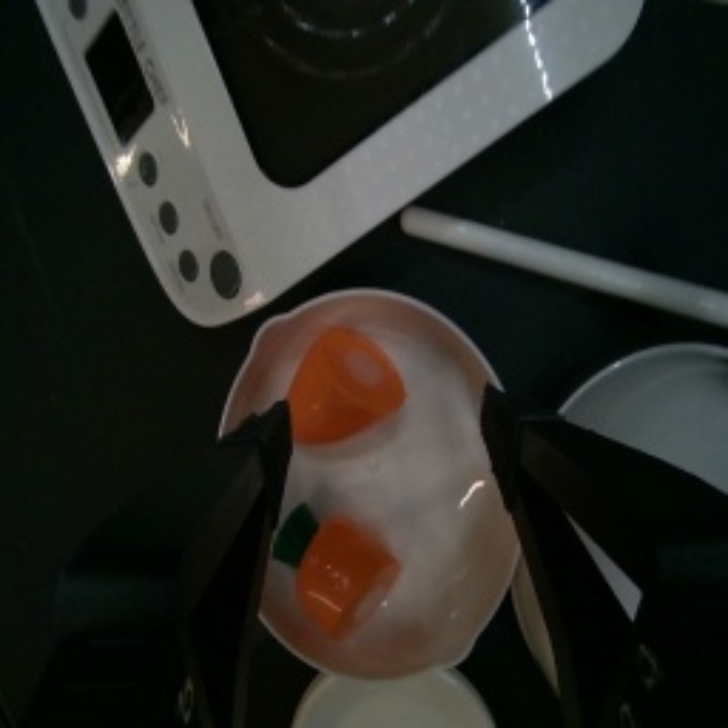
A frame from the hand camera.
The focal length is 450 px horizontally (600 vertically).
Input: From the camera, how far is the spot at (x=163, y=553)? Roughly is fine.
Output: About 7 centimetres.
Input: Camera-to-spot at (x=592, y=496) range? Roughly is fine.
Output: About 9 centimetres.
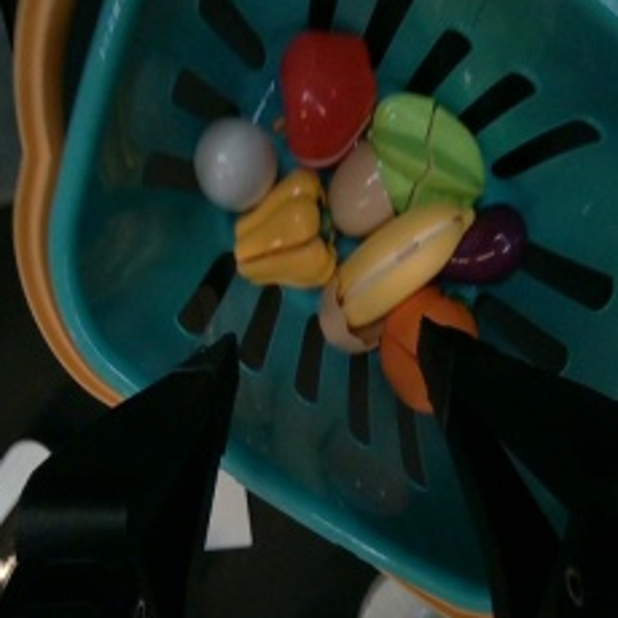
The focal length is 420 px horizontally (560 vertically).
Input: From the camera, how far is the spot at (x=22, y=605)? Roughly is fine.
Output: About 7 centimetres.
Input: Camera-to-spot at (x=554, y=597) range? Roughly is fine.
Output: About 8 centimetres.
